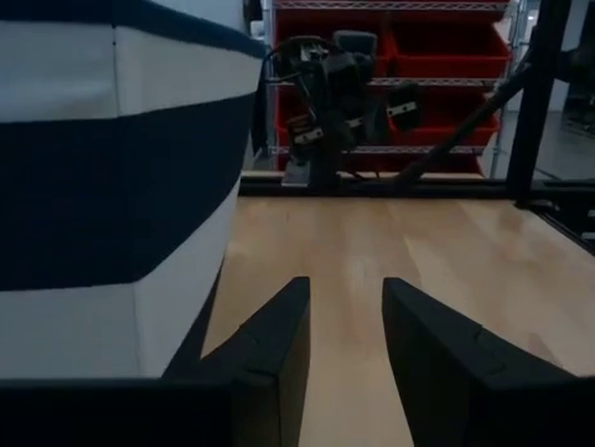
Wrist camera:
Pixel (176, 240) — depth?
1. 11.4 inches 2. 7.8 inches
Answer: 2.
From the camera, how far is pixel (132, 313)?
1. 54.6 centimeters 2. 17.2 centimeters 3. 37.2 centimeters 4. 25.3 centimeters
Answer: 2.
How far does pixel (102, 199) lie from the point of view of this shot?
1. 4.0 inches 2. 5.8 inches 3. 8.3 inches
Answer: 2.
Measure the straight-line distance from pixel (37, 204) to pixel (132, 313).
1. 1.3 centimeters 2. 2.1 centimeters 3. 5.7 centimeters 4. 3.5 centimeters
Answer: 3.
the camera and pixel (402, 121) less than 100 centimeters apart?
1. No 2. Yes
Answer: 2.
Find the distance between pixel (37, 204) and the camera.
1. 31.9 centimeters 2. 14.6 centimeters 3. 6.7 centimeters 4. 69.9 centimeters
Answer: 2.
